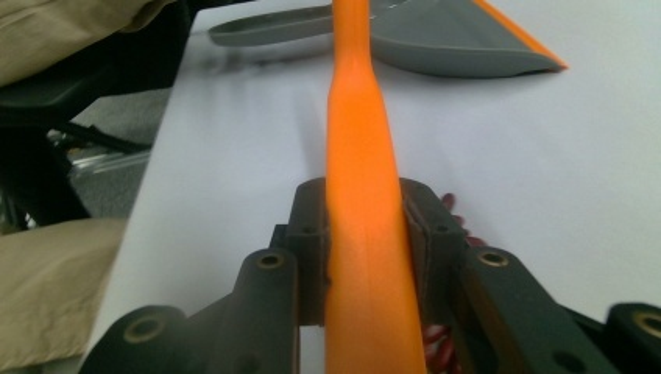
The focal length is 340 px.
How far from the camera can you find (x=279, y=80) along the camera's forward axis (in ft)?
0.918

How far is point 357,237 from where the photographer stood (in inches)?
3.24

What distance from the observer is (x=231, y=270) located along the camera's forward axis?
0.166 metres

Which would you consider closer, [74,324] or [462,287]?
[462,287]

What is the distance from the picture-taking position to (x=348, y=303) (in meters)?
0.074

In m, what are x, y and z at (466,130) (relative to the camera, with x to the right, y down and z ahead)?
(0.086, -0.035, 0.212)

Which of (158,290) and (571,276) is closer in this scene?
(571,276)

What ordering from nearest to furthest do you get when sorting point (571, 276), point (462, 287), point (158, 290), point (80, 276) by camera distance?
point (462, 287) < point (571, 276) < point (158, 290) < point (80, 276)

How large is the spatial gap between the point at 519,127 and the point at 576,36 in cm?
12.9

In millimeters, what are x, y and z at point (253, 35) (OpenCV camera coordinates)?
(-59, -117, 262)

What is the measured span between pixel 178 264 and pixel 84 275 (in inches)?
5.26

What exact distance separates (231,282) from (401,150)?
122mm

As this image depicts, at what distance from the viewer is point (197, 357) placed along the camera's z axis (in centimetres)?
5.7

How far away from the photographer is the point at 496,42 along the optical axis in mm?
265

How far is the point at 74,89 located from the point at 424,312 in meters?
0.302

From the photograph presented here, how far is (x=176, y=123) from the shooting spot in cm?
25.7

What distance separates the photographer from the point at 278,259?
0.071 m

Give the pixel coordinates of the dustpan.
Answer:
[437,39]
